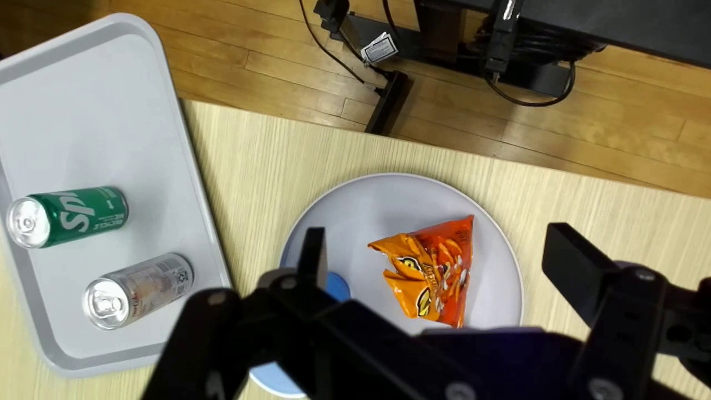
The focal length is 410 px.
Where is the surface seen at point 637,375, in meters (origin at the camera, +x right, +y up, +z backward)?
(0.048, -0.031, -0.071)

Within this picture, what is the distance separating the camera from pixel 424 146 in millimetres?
428

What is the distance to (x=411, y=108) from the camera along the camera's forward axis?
44.99 inches

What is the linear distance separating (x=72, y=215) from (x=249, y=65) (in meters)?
0.912

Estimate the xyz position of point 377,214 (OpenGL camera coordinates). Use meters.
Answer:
(0.020, -0.020, -0.441)

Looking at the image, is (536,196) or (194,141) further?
(194,141)

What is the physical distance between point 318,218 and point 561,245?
0.328m

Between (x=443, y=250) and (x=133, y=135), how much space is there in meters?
0.394

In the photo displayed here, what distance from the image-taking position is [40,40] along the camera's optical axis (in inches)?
54.15

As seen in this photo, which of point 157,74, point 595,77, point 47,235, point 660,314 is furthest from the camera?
point 595,77

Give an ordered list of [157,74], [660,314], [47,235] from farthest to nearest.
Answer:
[157,74] > [47,235] > [660,314]

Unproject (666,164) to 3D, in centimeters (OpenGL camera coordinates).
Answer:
(76.9, 7.8, -101.4)

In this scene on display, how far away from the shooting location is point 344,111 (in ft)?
3.903

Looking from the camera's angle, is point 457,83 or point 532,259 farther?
point 457,83

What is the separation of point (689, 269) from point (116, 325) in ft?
1.831

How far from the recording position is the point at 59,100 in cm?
51.2

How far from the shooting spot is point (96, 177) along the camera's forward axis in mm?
511

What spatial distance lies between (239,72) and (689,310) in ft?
4.241

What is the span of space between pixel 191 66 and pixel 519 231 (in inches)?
46.72

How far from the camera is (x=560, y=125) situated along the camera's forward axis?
3.471 ft

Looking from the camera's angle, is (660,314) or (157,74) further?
(157,74)

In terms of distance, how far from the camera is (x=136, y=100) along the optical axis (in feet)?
1.609

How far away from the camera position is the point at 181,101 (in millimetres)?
482
